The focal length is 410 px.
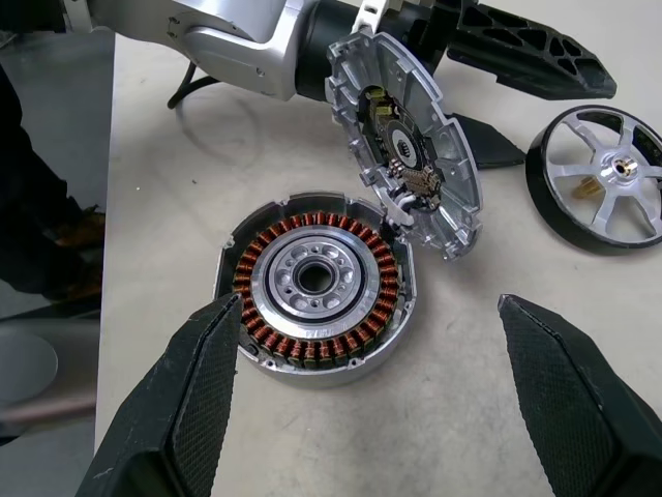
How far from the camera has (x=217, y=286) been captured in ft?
0.580

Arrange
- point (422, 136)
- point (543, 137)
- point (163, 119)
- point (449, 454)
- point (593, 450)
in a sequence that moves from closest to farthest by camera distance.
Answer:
1. point (593, 450)
2. point (422, 136)
3. point (449, 454)
4. point (543, 137)
5. point (163, 119)

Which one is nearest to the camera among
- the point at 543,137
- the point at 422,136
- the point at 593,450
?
the point at 593,450

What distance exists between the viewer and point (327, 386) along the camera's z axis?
177 millimetres

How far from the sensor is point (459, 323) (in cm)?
18.8

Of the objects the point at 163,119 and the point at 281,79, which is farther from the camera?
the point at 163,119

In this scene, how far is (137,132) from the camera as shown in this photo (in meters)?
0.269

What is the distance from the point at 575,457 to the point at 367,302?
10.6 centimetres

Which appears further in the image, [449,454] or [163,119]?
[163,119]

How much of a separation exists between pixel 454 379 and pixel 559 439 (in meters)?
0.104

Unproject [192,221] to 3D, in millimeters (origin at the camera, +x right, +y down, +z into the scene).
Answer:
(-74, -15, 227)

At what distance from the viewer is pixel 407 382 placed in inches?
6.96

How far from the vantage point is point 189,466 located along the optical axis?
2.58 inches

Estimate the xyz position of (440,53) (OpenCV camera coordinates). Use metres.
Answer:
(0.048, -0.082, 0.170)

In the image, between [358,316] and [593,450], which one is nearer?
[593,450]

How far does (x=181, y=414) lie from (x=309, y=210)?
0.145m

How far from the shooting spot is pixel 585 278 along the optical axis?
0.197m

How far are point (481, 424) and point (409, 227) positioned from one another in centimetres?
8.6

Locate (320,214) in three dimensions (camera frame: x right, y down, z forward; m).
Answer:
(-0.003, -0.016, 0.197)

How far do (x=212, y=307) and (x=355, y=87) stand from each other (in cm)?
9.6

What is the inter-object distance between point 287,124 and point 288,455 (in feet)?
0.630

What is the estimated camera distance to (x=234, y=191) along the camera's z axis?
237mm

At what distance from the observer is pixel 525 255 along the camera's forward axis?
0.206 meters
